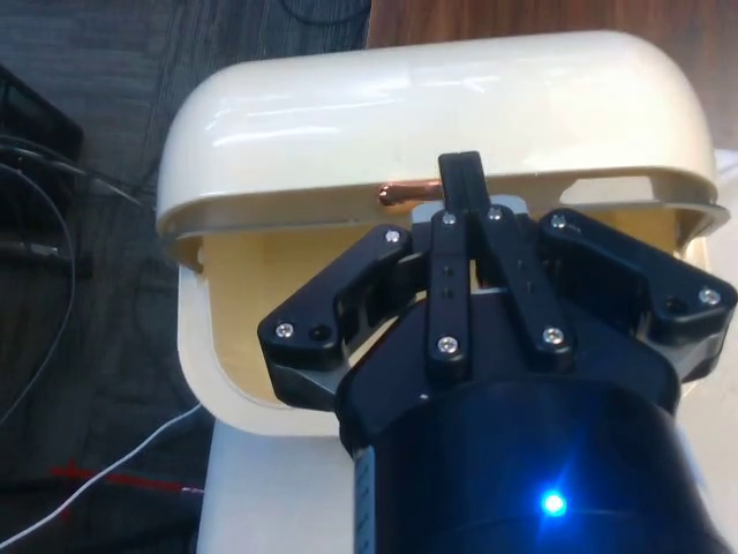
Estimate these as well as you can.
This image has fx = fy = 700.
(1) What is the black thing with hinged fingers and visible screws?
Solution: A robot gripper
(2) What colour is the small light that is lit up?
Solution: The light is blue.
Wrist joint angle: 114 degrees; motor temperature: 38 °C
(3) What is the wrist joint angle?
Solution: 114 degrees
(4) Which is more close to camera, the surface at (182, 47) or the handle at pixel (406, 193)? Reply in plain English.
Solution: The handle at pixel (406, 193) sits closer.
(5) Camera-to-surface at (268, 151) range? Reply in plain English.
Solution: It's roughly 36.3 centimeters from the lens.
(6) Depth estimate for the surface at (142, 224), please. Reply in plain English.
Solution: Roughly 151.5 centimeters from the viewpoint.
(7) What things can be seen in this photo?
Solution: Bread box, robot gripper, cables, table, carpet
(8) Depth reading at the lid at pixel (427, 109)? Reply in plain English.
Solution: Roughly 35.7 centimeters.
